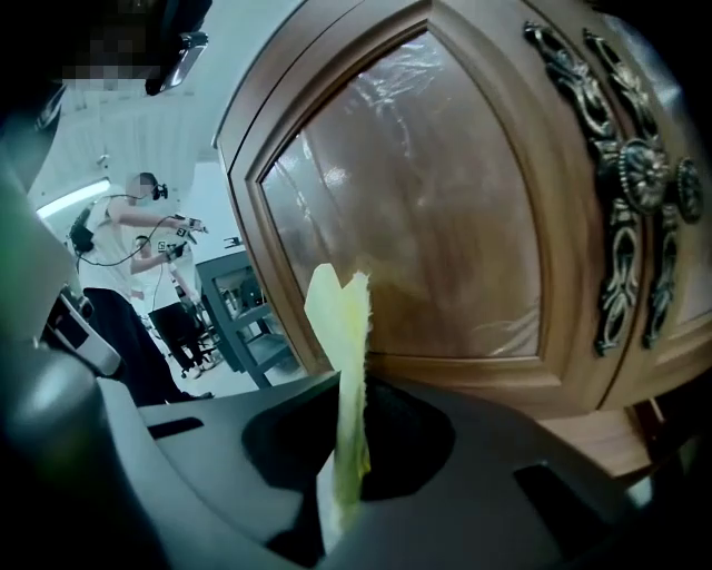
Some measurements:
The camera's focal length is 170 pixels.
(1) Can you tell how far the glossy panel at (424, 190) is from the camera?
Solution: Approx. 2.6 inches.
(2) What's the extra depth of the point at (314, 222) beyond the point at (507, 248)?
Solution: Approx. 2.2 inches.
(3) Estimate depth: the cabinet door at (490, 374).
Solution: Approx. 2.9 inches.
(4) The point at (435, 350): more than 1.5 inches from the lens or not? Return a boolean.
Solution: True
